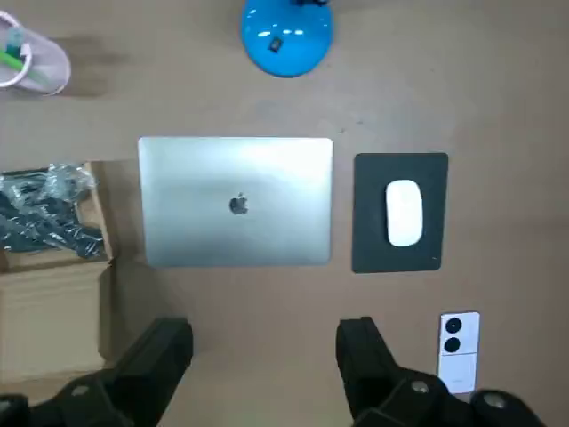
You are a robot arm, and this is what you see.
If the white mouse slid steadily leftward across the picture while the laptop stayed put, would their side-to-side gap shrink at first?
=> yes
Suppose the laptop and the white mouse trade spots. Would the laptop then be the one farther left in the image?
=> no
